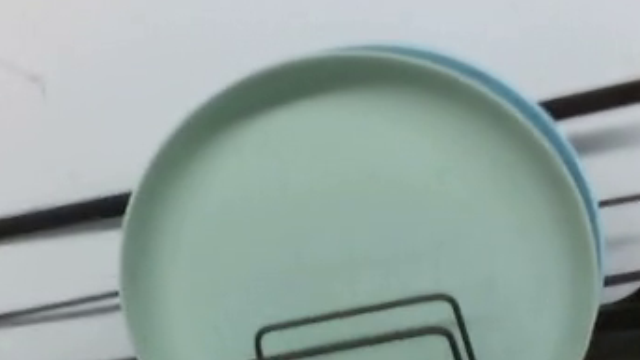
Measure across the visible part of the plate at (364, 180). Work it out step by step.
Actual size ≈ 19.3 cm
Edges: (122, 281), (585, 214)
Apparent size = √((585 - 122)² + (281 - 214)²) = 468 px
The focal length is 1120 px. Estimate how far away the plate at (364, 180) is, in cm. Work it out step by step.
Depth = focal length · actual size / apparent size = 1120 · 19.3 / 468 = 46.2 cm
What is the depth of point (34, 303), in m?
0.645
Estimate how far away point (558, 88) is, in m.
0.537
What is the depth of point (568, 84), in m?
0.535
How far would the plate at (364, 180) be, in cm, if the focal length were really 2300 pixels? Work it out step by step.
Depth = focal length · actual size / apparent size = 2300 · 19.3 / 468 = 94.9 cm
